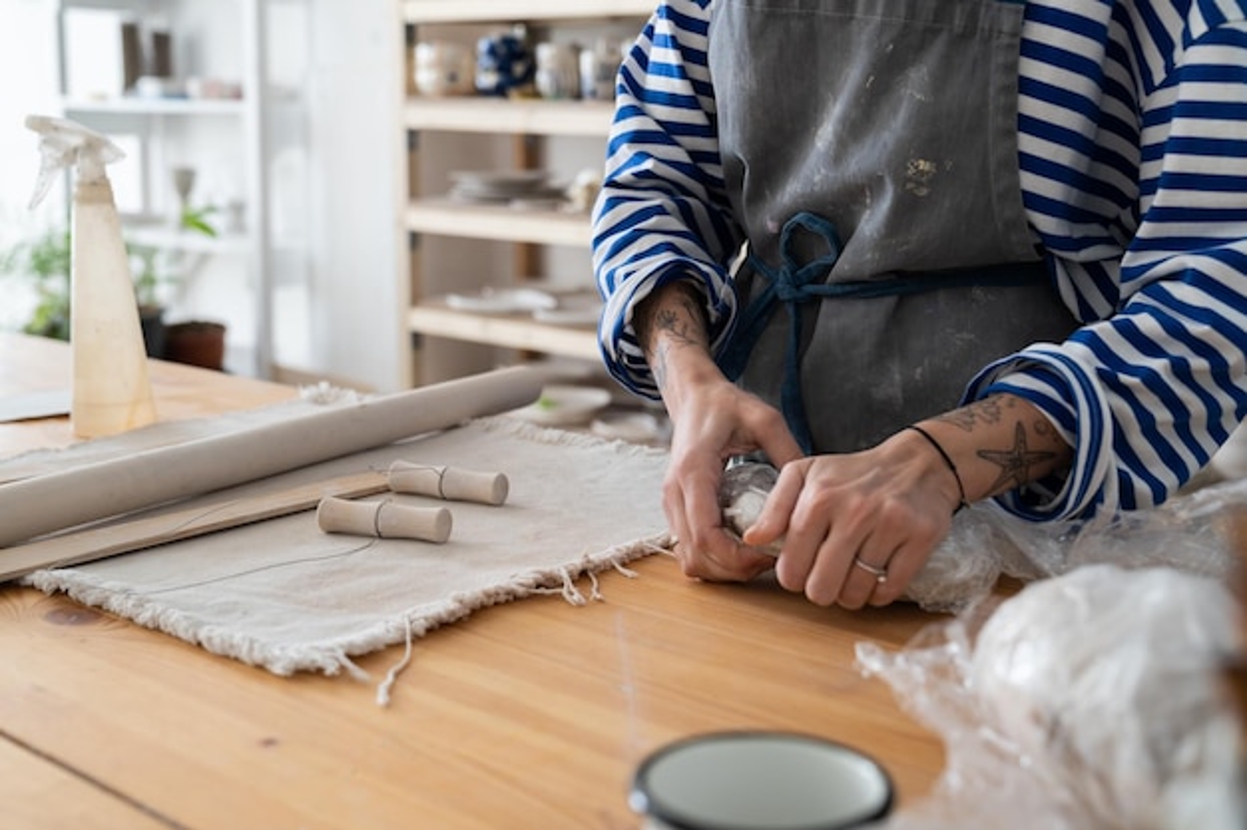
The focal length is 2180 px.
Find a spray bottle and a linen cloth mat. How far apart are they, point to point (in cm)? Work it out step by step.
Spray bottle: at (98, 287), depth ≈ 195.0 cm
Linen cloth mat: at (389, 578), depth ≈ 154.6 cm
Gap in the image plane ≈ 38.1 cm
Depth gap = 195.0 − 154.6 = 40.4 cm
Distance = √(gap in the image plane² + depth gap²) = √(38.1² + 40.4²) = 55.5 cm
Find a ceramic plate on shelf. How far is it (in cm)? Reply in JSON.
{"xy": [502, 301], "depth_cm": 378.8}
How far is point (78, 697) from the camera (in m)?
1.38
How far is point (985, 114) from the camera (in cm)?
167.7
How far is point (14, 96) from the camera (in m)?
4.64
